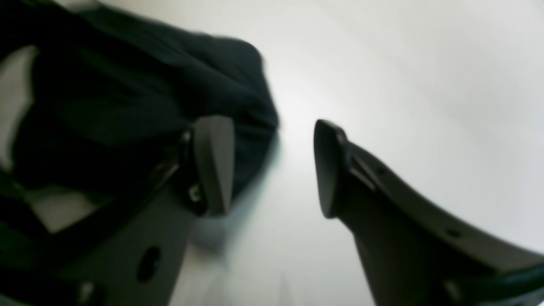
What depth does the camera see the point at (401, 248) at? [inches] 2.4 inches
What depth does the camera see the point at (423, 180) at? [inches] 7.7 inches
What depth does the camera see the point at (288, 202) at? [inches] 7.6 inches
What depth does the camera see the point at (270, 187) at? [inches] 7.9 inches
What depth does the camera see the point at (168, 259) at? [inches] 3.0 inches
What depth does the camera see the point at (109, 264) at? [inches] 2.0 inches
